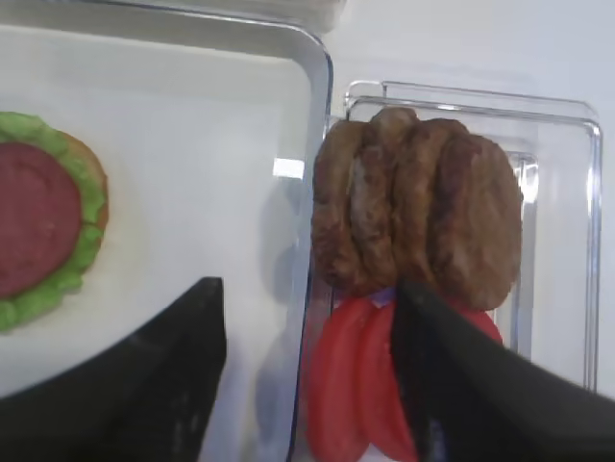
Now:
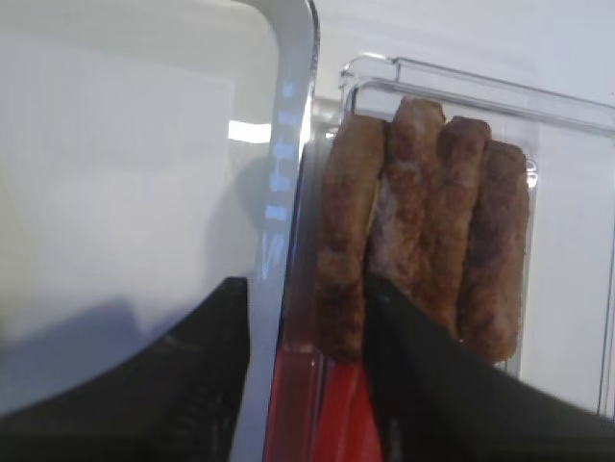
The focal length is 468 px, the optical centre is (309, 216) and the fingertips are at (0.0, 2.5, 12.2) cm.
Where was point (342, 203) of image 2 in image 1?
[325, 172]
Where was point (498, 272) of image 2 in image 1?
[452, 223]
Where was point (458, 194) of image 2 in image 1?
[416, 167]
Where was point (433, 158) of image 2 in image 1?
[399, 144]
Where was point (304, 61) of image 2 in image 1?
[322, 94]
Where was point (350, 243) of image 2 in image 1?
[331, 198]
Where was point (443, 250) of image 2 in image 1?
[408, 207]
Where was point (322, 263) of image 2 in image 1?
[314, 213]
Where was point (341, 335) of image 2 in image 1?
[330, 261]
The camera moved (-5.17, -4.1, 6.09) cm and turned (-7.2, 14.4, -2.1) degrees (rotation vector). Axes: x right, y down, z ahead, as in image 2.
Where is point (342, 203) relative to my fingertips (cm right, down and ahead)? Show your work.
In image 1: (325, 172)
Lens distortion: small
Corrected for the turn = (325, 172) rotated by (7.2, -14.4, 2.1) degrees = (208, 108)
Parallax in x = 208 - 342 = -134 px
Pixels from centre = 208 - 309 = -101 px
Depth = (focal length · move right - pixels from centre · move ahead) / parallax = (468 · (-5.17) - (-101) · 6.09) / (-134) = (-2419.56 - (-615.09)) / (-134) = -1804.47 / (-134) = 13.5 cm
Right of the camera = (x - centre x) · depth / focal length = (342 - 309) · 13.5 / 468 = 1.0 cm
Down from the camera = (y - centre y) · depth / focal length = (203 - 216) · 13.5 / 468 = -0.4 cm
Offset = (right, down, depth) - fingertips = (1.0, -0.4, 13.5) - (0.0, 2.5, 12.2) = (1.0, -2.9, 1.3) cm
If I closed now, would that point be between the fingertips? no
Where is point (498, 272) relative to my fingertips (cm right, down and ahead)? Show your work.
In image 1: (452, 223)
Lens distortion: small
Corrected for the turn = (452, 223) rotated by (7.2, -14.4, 2.1) degrees = (331, 168)
Parallax in x = 331 - 498 = -167 px
Pixels from centre = 331 - 309 = 22 px
Depth = (focal length · move right - pixels from centre · move ahead) / parallax = (468 · (-5.17) - 22 · 6.09) / (-167) = (-2419.56 - 133.98) / (-167) = -2553.54 / (-167) = 15.3 cm
Right of the camera = (x - centre x) · depth / focal length = (498 - 309) · 15.3 / 468 = 6.2 cm
Down from the camera = (y - centre y) · depth / focal length = (272 - 216) · 15.3 / 468 = 1.8 cm
Offset = (right, down, depth) - fingertips = (6.2, 1.8, 15.3) - (0.0, 2.5, 12.2) = (6.2, -0.7, 3.1) cm
If I closed now, would that point be between the fingertips? no
